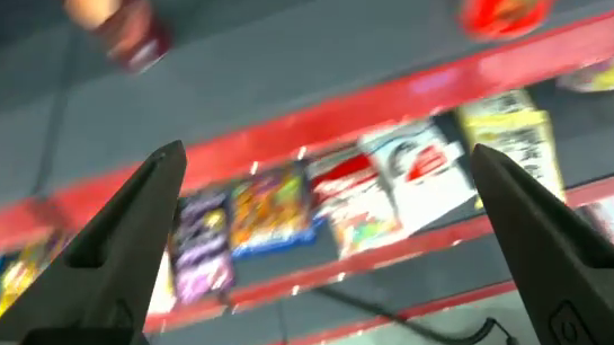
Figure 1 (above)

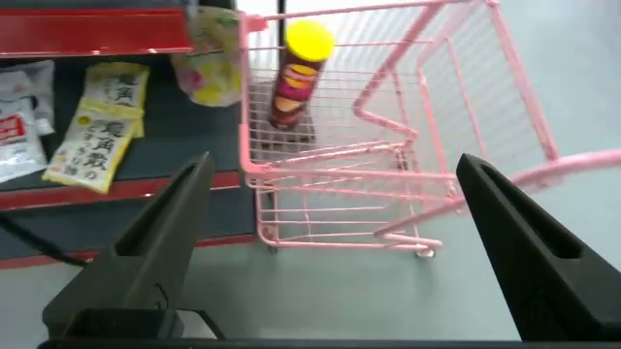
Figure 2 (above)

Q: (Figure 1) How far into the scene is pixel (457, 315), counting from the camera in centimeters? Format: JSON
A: {"estimate_cm": 98.8}
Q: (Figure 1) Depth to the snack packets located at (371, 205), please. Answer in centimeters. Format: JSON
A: {"estimate_cm": 65.2}
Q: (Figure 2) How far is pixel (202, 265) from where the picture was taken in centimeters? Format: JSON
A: {"estimate_cm": 107.6}
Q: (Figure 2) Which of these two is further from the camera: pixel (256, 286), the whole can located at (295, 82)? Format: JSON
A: {"estimate": "pixel (256, 286)"}
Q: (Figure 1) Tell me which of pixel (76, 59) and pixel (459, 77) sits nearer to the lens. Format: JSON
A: {"estimate": "pixel (459, 77)"}
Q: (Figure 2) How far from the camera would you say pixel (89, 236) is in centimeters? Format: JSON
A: {"estimate_cm": 95.3}
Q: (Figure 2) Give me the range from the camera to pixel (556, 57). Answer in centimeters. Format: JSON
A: {"estimate_cm": 159.8}
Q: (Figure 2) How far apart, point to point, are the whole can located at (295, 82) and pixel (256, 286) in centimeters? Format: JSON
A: {"estimate_cm": 80.2}
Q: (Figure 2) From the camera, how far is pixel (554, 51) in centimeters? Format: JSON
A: {"estimate_cm": 160.9}
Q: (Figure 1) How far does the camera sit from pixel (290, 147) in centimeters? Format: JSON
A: {"estimate_cm": 33.0}
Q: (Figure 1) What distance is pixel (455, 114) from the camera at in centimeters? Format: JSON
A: {"estimate_cm": 74.0}
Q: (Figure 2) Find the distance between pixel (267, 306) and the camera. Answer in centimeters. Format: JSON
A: {"estimate_cm": 105.8}
